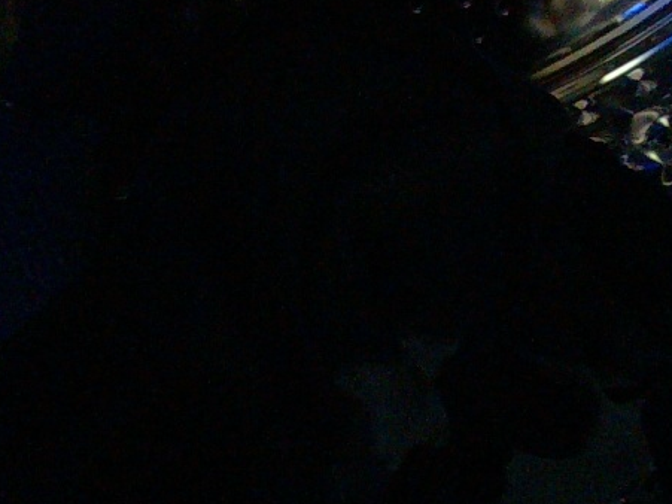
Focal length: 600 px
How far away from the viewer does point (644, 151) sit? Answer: roughly 12.0in
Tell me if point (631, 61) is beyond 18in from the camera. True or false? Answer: false
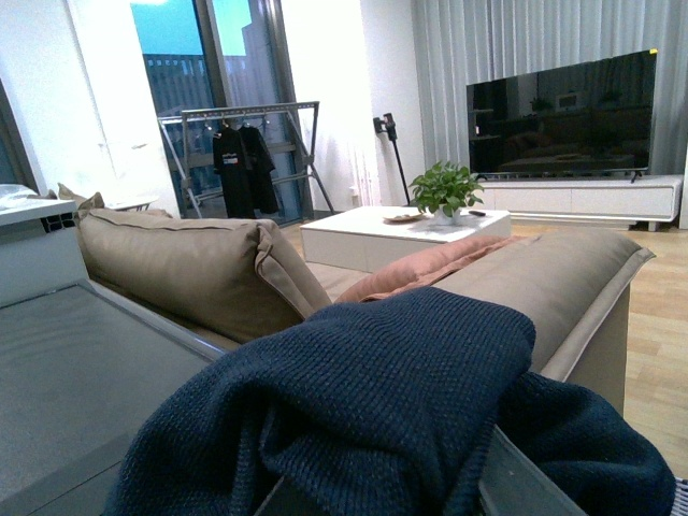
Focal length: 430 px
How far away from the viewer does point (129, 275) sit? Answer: roughly 33.4in
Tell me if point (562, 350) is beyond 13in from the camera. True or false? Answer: true
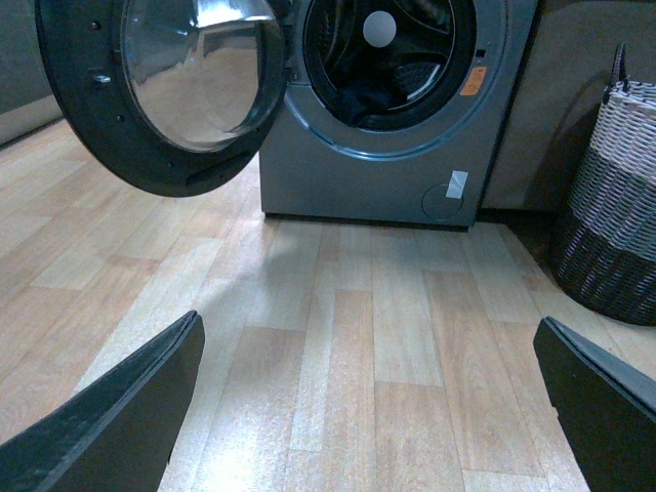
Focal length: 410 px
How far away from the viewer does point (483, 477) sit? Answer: roughly 23.6in
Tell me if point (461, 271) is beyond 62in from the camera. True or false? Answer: false
